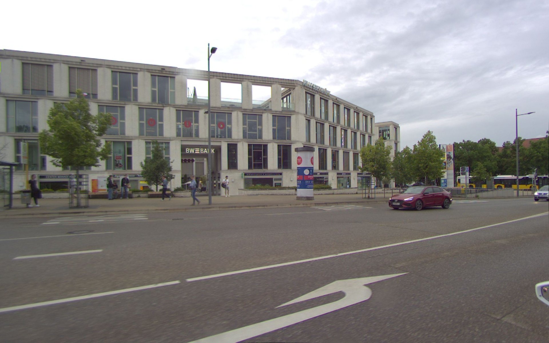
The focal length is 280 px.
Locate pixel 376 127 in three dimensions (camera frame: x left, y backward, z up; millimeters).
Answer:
(-26263, -74355, 11633)

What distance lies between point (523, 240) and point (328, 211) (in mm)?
8803

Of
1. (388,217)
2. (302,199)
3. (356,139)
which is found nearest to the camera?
(388,217)

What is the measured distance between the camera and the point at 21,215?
42.3ft

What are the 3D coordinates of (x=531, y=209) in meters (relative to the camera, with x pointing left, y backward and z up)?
(-12.83, -14.13, -1.75)

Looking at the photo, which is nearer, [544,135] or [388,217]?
[388,217]

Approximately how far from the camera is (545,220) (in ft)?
32.6

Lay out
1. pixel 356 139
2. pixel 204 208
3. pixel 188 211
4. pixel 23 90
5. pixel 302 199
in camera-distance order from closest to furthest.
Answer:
pixel 188 211 < pixel 204 208 < pixel 302 199 < pixel 23 90 < pixel 356 139

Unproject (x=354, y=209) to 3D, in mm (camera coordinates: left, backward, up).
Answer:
(-4447, -16004, -1971)

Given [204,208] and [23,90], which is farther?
[23,90]

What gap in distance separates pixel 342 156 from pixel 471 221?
42543 mm

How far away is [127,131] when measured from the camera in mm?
33310

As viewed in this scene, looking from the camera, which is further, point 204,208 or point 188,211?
point 204,208

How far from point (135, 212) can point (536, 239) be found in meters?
15.4

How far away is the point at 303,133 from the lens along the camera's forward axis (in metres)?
41.7

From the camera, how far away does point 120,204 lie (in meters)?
16.4

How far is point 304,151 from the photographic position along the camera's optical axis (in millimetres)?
22704

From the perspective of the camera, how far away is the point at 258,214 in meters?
14.0

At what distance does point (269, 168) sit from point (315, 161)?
28.8ft

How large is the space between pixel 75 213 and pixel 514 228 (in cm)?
1786

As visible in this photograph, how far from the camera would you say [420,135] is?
29.4m

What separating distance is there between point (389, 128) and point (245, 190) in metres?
57.3

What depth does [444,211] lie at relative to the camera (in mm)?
13810
